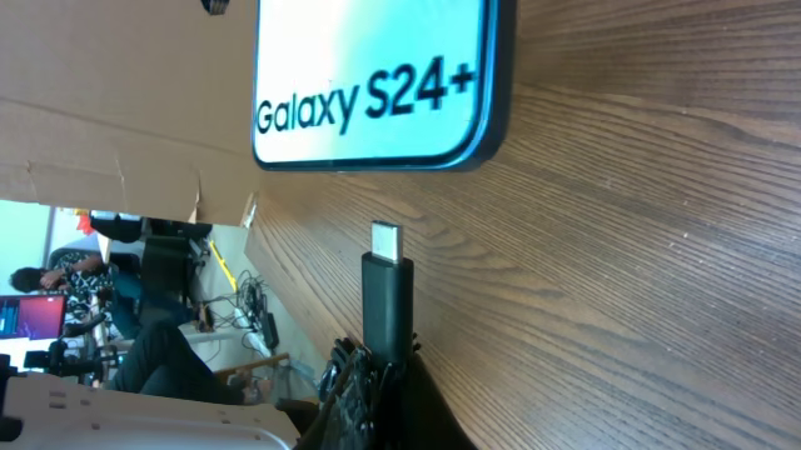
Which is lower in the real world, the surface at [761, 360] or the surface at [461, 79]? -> The surface at [761, 360].
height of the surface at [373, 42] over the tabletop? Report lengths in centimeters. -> 29.3 centimeters.
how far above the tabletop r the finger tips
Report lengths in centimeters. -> 27.1 centimeters.
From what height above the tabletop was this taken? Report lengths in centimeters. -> 33.6 centimeters.
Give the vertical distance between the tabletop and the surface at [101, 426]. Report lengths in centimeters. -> 29.8 centimeters.
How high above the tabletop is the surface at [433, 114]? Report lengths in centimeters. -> 29.0 centimeters.
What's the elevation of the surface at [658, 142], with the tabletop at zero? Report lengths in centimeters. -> 0.0 centimeters.
